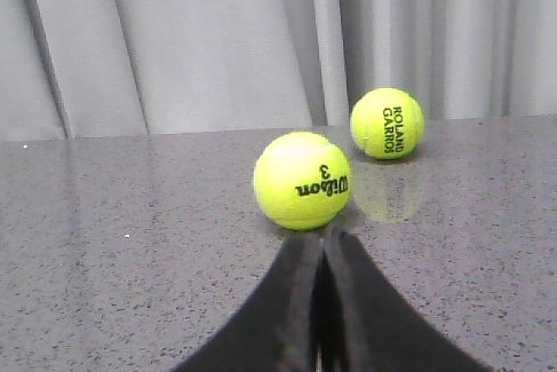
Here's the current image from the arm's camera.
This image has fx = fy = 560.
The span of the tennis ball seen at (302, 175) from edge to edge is 67 millimetres.
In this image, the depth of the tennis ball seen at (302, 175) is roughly 366 millimetres.
